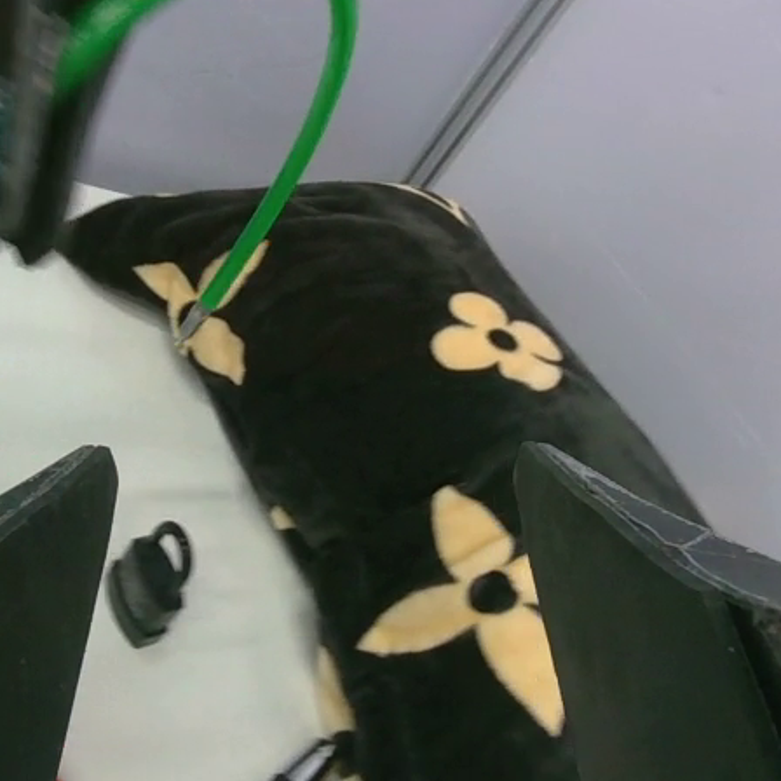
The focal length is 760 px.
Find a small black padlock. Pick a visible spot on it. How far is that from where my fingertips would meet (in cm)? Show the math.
Where the fingertips would meet: pixel (315, 459), depth ~ 15.0 cm
Small black padlock: pixel (145, 579), depth ~ 46.2 cm
Ahead = object depth - fingertip depth = 46.2 - 15.0 = 31.2 cm
Right of the fingertips ~ -10.8 cm
Down from the fingertips ~ 11.0 cm
Straight-line distance = sqrt(ahead**2 + right**2 + down**2) = sqrt(31.2**2 + (-10.8)**2 + 11.0**2) = 34.8 cm
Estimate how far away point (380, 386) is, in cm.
54.5
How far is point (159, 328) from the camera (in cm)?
69.0
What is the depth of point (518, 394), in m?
0.533
